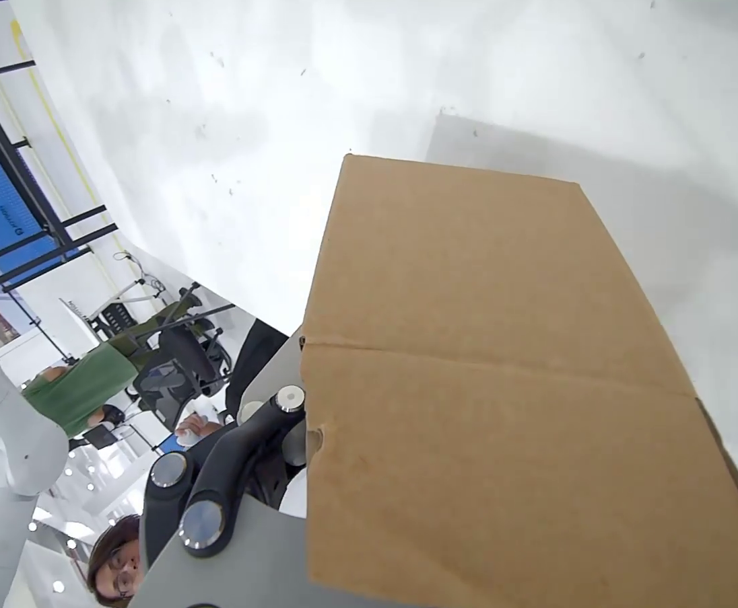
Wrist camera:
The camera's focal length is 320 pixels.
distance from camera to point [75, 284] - 2539 millimeters
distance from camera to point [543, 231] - 92 millimeters
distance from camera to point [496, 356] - 68 millimeters
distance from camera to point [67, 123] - 375 millimeters
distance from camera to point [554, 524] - 55 millimeters
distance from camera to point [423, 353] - 66 millimeters
